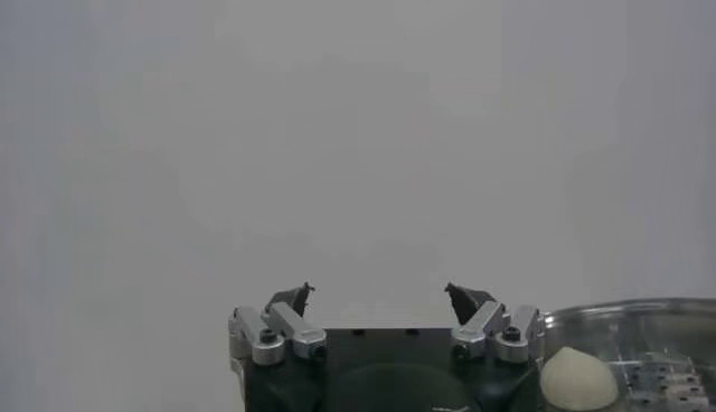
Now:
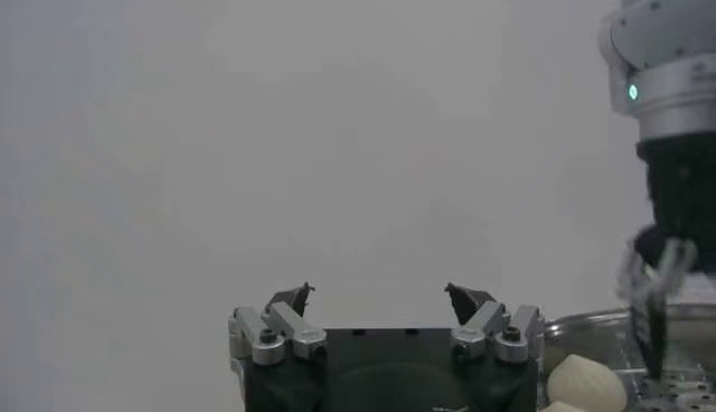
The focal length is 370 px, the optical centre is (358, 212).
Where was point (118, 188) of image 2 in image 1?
[111, 178]
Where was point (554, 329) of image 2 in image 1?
[548, 322]
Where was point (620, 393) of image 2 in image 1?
[611, 385]
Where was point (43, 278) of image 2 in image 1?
[36, 267]
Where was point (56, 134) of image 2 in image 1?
[47, 122]
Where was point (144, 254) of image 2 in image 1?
[139, 244]
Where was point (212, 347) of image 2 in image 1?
[207, 337]
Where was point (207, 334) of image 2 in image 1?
[203, 324]
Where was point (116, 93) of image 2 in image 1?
[109, 80]
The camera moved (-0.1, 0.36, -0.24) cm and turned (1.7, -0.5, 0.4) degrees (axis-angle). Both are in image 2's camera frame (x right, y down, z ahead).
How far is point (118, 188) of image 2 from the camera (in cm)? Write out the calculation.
Same point in image 1: (111, 178)
Lens distortion: small
Without the rotation = (111, 178) rotated by (-1.7, 0.5, -0.4) degrees = (116, 191)
Disparity in y = 191 - 188 = 3 px, too small to triangulate
Depth ≈ 55.8 cm
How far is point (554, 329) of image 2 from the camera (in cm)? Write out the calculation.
Same point in image 1: (548, 322)
Lens distortion: small
Without the rotation = (548, 322) rotated by (-1.7, 0.5, -0.4) degrees = (555, 333)
Disparity in y = 333 - 329 = 4 px, too small to triangulate
Depth ≈ 47.4 cm
